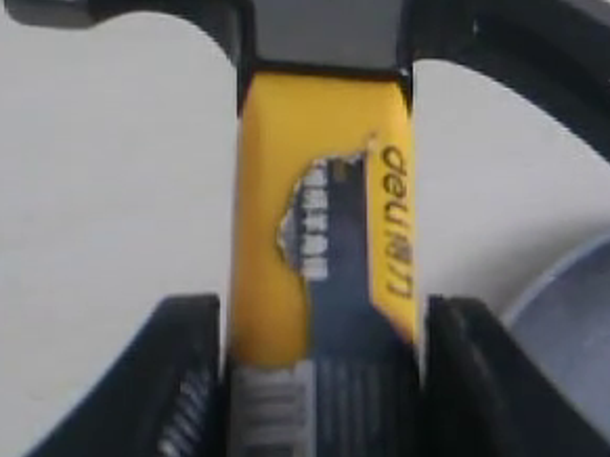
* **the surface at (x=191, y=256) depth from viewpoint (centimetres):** 35.9
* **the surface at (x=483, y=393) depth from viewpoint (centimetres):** 9.3
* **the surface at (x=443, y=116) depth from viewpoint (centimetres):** 37.6
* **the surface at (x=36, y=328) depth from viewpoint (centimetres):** 35.1
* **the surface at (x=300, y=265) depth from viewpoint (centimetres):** 10.5
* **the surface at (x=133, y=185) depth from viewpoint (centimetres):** 36.0
